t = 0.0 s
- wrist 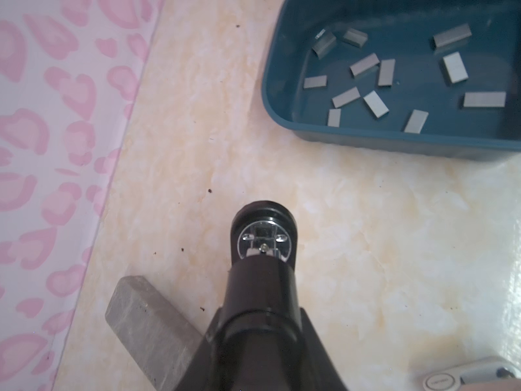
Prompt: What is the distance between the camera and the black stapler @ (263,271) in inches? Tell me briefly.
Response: About 3.1 inches.

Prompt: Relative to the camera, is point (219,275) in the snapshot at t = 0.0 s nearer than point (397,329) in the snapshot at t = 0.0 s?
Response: no

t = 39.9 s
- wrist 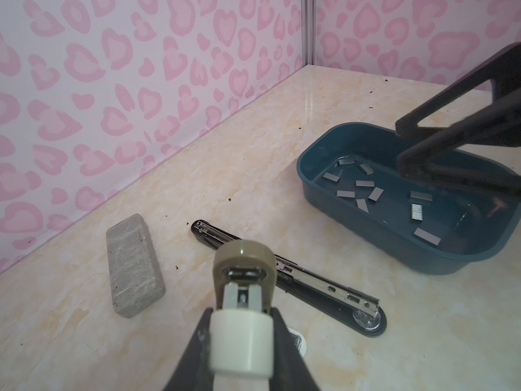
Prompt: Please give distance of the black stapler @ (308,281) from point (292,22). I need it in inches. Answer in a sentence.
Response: I get 28.4 inches.

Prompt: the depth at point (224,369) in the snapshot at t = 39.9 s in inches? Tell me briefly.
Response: 2.6 inches or so.

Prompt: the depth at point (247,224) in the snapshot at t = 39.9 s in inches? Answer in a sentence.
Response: It's roughly 15.0 inches from the lens.

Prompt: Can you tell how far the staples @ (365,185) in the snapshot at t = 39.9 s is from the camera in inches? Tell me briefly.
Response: Depth: 15.2 inches.

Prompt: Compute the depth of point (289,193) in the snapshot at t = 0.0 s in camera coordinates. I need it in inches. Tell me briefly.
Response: Estimated at 10.4 inches.

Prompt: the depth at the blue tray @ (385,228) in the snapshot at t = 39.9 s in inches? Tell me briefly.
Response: 10.6 inches from the camera.

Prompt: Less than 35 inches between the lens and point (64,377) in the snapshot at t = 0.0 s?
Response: yes

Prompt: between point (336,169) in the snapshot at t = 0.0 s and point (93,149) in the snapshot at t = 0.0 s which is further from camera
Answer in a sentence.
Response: Point (93,149) in the snapshot at t = 0.0 s, it's more distant.

